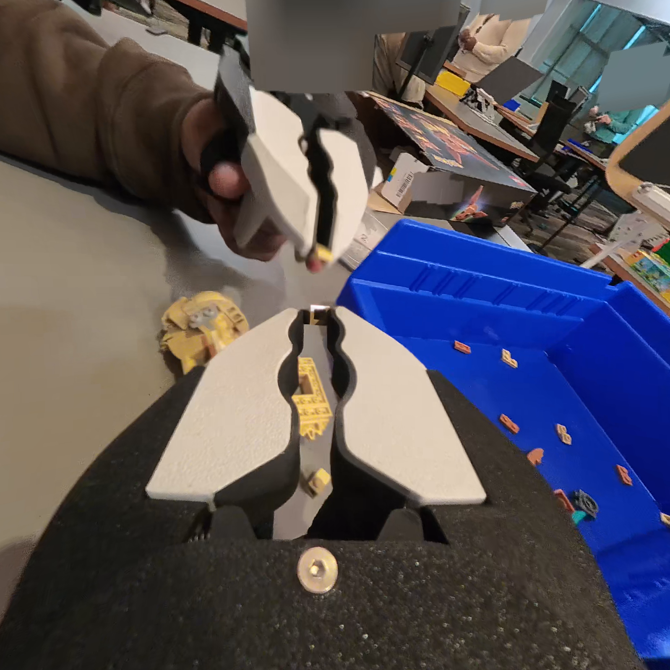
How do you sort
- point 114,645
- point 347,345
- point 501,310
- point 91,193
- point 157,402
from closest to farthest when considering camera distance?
point 114,645, point 157,402, point 347,345, point 91,193, point 501,310

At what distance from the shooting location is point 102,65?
22.2cm

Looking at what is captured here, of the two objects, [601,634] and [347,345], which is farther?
[347,345]

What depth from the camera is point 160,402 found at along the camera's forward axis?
0.264 feet

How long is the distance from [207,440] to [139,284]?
19.9 centimetres

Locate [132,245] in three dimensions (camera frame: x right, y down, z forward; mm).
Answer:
(-155, -69, 248)

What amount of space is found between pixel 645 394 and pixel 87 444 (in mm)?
433

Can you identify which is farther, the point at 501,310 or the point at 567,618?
the point at 501,310

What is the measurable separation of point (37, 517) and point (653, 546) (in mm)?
362

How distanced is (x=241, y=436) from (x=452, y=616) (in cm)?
4.8

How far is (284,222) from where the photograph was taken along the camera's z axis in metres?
0.14

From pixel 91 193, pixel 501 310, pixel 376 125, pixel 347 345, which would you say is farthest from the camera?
pixel 376 125

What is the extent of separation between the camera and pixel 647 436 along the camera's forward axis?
319 millimetres

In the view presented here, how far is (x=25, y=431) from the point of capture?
150 millimetres

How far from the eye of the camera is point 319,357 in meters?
0.26

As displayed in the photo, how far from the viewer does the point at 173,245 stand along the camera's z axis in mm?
266

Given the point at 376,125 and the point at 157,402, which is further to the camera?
the point at 376,125

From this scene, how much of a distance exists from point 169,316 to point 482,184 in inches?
19.76

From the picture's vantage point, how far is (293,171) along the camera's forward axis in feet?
0.47

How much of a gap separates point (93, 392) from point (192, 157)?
159 mm

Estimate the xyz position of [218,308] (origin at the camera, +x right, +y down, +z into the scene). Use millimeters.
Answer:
(-67, -15, 187)

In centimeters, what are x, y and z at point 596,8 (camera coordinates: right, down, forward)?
(379.8, -480.7, 514.6)

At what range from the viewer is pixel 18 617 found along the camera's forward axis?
4.5 cm
